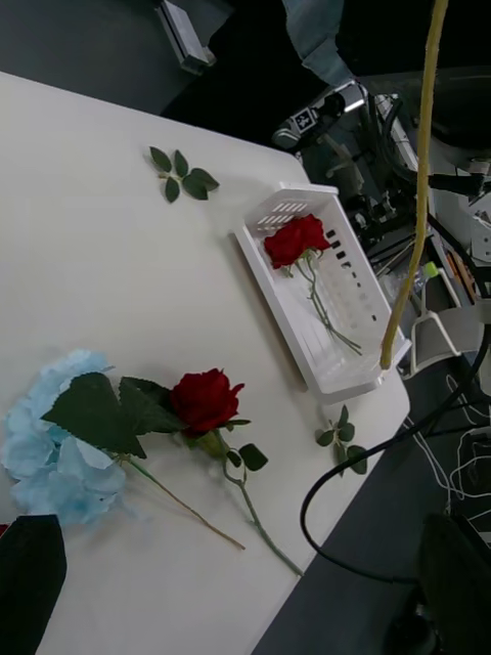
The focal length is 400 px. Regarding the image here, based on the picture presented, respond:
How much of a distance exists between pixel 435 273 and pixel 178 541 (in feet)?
2.44

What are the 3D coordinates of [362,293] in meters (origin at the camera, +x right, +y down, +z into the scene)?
(0.249, -0.072, 0.837)

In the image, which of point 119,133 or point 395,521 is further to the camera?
point 395,521

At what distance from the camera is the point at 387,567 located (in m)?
2.06

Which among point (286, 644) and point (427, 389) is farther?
point (427, 389)

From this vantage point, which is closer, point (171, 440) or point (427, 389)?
point (171, 440)

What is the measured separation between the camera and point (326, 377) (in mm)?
738

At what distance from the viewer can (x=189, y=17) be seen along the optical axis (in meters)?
2.61

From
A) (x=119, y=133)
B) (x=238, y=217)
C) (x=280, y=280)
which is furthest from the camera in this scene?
(x=280, y=280)

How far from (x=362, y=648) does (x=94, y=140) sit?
2.16 meters

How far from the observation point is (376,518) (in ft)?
7.09

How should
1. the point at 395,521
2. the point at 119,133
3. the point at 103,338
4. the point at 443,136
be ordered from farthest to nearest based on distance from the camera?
the point at 395,521 → the point at 119,133 → the point at 103,338 → the point at 443,136

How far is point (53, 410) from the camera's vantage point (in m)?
0.30

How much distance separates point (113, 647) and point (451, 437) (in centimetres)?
355.0

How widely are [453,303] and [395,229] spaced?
1338 millimetres

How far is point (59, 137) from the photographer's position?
0.50 m

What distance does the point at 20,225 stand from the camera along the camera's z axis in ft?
1.38

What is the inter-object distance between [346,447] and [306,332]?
220 millimetres

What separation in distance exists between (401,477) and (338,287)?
211.0 cm

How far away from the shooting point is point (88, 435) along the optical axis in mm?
303

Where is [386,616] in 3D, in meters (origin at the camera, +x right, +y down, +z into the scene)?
(0.692, 1.402, 1.922)

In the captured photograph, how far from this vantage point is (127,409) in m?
0.40

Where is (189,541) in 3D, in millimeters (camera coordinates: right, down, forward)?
(-58, 232, 430)
